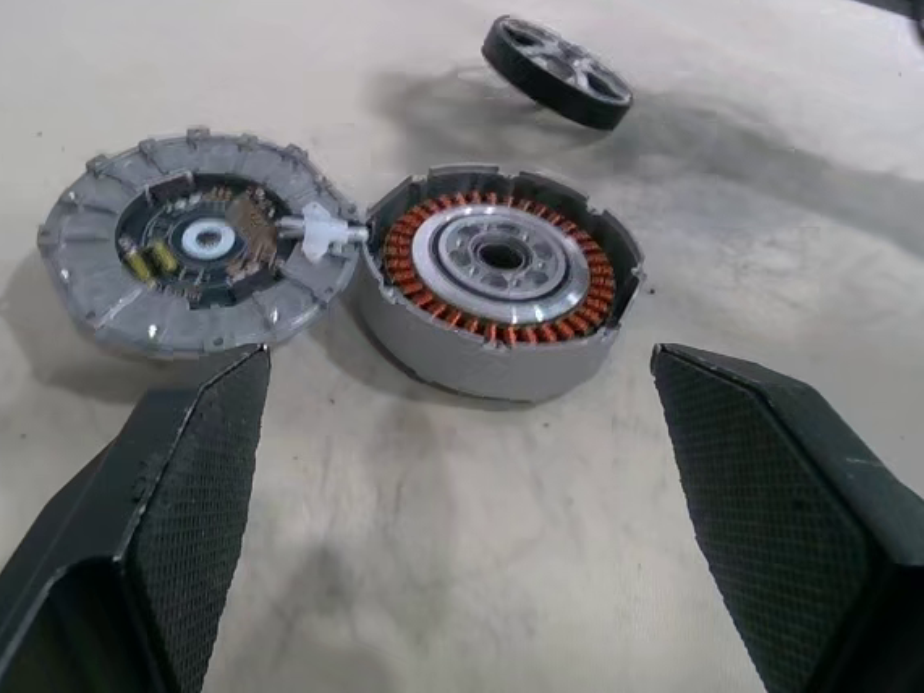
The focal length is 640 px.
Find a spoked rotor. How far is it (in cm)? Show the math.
Pixel: (559, 68)
Edge pixels: (487, 32), (623, 114)
Apparent size = sqrt((623 - 487)^2 + (114 - 32)^2) = 159 px
Actual size: about 7.4 cm
Depth = focal length * actual size / apparent size = 640 * 7.4 / 159 = 29.8 cm
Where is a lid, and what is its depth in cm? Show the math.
Pixel: (191, 245)
Edge pixels: (49, 269), (355, 212)
Apparent size = sqrt((355 - 49)^2 + (269 - 212)^2) = 311 px
Actual size: about 8.5 cm
Depth = focal length * actual size / apparent size = 640 * 8.5 / 311 = 17.5 cm
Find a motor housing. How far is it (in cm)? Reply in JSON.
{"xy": [502, 274], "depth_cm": 19.7}
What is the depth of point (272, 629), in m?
0.142
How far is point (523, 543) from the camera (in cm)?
16.1
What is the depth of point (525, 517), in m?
0.166
